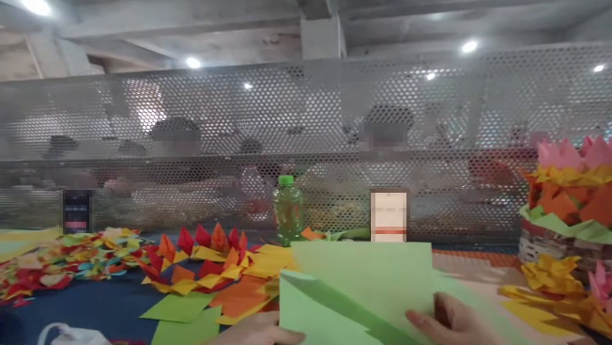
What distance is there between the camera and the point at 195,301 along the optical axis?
435 mm

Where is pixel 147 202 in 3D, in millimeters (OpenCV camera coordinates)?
(-521, 137, 987)

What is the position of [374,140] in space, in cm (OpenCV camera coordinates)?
(29.8, -17.5, 130.4)

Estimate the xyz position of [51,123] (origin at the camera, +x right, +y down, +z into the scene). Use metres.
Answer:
(-4.017, -0.971, 5.063)

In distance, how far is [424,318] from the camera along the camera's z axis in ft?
0.96

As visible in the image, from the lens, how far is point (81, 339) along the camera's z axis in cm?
26.7

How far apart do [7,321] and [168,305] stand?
23.1 cm

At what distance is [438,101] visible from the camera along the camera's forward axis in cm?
718.0

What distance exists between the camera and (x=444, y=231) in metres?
0.67

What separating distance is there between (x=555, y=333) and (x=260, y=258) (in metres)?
0.48

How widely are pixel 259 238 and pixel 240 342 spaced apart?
18.21 inches

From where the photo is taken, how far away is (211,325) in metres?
0.37

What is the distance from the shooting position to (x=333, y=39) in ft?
13.71

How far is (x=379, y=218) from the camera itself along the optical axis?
615 mm

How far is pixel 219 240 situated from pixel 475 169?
2.32 meters

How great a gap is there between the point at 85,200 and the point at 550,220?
100.8 centimetres

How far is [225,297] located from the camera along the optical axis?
44.0cm
